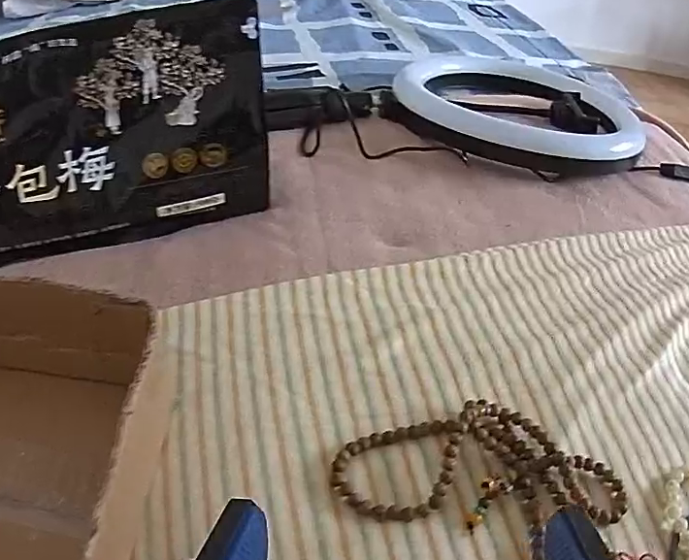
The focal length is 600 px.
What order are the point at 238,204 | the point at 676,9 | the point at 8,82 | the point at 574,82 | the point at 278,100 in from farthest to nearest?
the point at 676,9 → the point at 574,82 → the point at 278,100 → the point at 238,204 → the point at 8,82

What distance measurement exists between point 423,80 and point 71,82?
0.351 meters

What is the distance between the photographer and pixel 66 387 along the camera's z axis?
0.289m

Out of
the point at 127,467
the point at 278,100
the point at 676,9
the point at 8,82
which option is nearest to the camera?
the point at 127,467

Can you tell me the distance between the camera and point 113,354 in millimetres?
279

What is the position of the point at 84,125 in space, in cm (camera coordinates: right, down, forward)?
(-17.0, -10.5, 36.0)

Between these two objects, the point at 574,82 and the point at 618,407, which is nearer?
the point at 618,407

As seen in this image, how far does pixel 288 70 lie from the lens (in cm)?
66.9

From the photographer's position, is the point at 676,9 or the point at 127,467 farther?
the point at 676,9

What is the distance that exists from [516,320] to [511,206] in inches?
5.18

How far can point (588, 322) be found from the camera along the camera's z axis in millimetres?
342

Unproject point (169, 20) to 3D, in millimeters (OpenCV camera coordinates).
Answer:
(-112, -165, 343)

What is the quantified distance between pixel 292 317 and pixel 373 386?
0.065 m

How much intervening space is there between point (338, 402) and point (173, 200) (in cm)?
18.6

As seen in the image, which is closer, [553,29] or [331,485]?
[331,485]

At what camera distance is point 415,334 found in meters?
0.332

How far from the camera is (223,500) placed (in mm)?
250

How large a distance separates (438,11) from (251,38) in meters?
0.673

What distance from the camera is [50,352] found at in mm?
286

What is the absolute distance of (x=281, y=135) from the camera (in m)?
0.515

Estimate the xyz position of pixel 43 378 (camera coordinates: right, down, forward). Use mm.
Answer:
(-164, 47, 292)

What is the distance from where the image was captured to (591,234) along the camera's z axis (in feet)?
1.388
